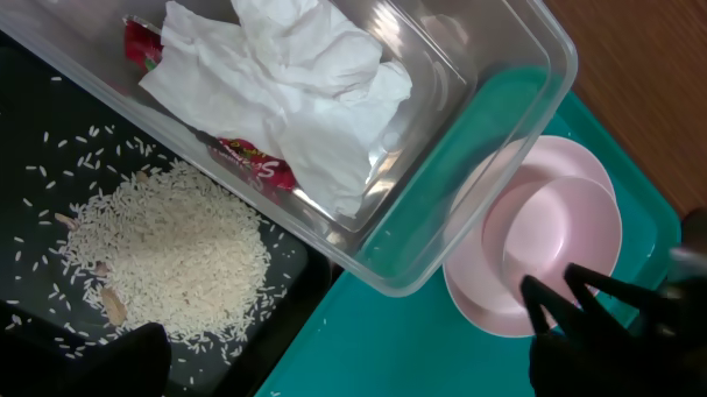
the flat black tray at (x=25, y=128) distance along gripper axis: 166 mm
the red printed wrapper at (x=257, y=163) range from camera: 253 mm
left/right shift for the red printed wrapper at (x=257, y=163): left 62 mm
the flat black tray at (x=25, y=128) side-to-side offset: left 208 mm
